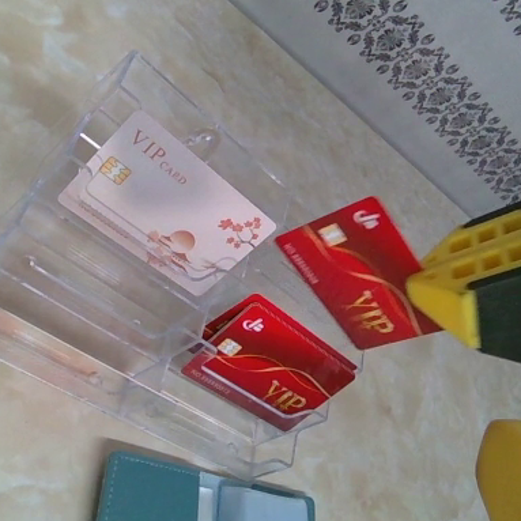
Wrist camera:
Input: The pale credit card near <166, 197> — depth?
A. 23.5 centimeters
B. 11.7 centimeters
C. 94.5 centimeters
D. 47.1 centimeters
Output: A.
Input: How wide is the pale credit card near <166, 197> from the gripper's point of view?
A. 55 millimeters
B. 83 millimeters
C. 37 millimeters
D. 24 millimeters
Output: A.
